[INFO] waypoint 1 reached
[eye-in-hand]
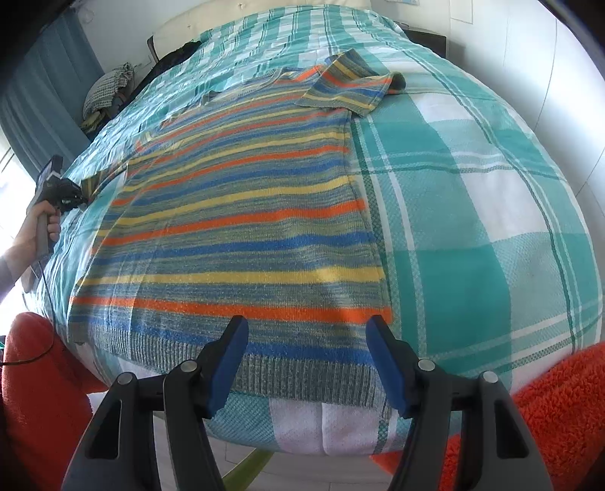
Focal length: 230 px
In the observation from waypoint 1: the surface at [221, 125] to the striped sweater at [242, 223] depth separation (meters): 0.105
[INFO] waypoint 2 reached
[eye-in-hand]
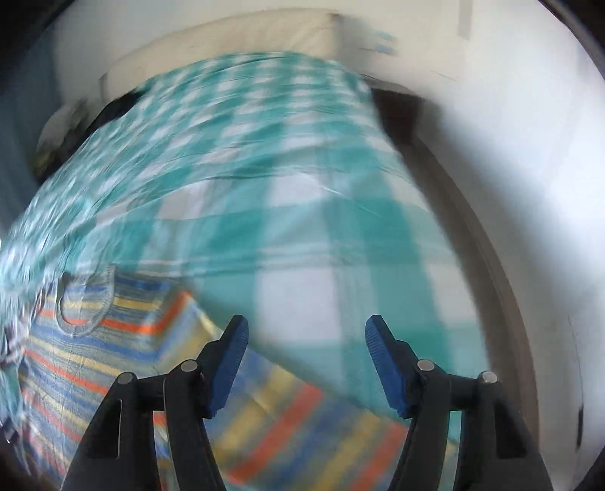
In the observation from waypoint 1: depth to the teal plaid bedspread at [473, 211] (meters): 0.155
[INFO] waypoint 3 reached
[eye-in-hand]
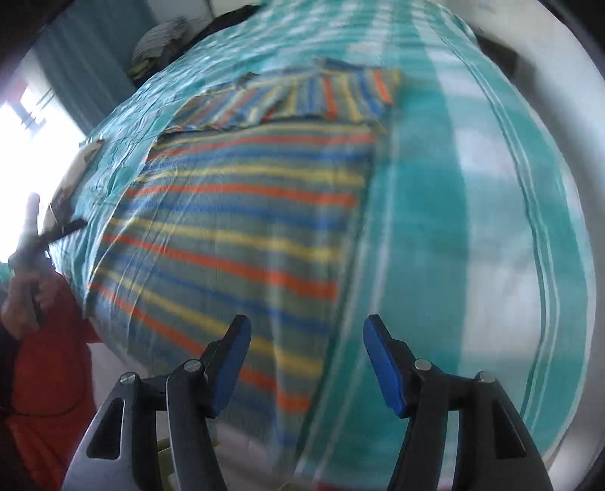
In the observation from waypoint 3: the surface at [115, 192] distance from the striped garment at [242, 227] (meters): 0.347
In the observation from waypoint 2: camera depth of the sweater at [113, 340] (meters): 0.186
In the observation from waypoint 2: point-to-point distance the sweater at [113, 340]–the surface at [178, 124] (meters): 0.789
